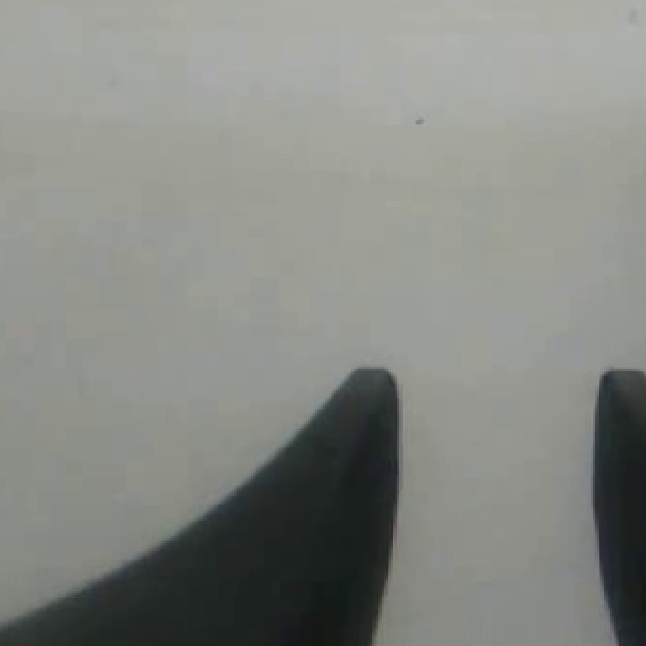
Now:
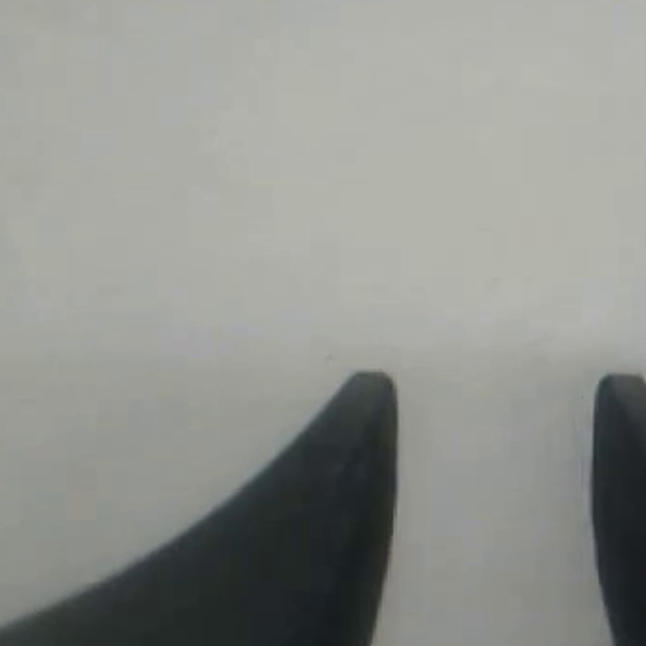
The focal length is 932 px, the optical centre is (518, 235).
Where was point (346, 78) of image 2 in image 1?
out of view
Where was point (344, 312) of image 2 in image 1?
[439, 46]
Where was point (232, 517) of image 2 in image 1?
on the gripper
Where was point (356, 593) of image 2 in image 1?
on the gripper
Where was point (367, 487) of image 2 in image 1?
on the gripper
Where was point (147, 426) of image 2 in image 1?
[189, 201]
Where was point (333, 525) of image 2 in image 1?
on the gripper
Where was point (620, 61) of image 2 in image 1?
out of view
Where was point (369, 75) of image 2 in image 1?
out of view
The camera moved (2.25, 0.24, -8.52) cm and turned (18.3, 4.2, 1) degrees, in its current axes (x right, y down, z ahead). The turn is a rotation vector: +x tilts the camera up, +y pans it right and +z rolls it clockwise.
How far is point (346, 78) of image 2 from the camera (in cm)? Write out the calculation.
Same point in image 1: out of view, so can't triangulate
Depth ≈ 37.1 cm
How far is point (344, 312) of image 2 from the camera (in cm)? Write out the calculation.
Same point in image 1: (439, 46)
Lens distortion: small
With the camera's turn undone = (439, 46) rotated by (-18.3, -4.2, -1) degrees = (370, 349)
Parallax in y = 349 − 312 = 37 px
Pixels from centre = 349 − 235 = 114 px
Depth = (focal length × move down − pixels from centre × move ahead) ÷ parallax = (932 × 0.24 − 114 × (-8.52)) ÷ 37 = (223.68 − (-971.28)) ÷ 37 = 1194.96 ÷ 37 = 32.3 cm
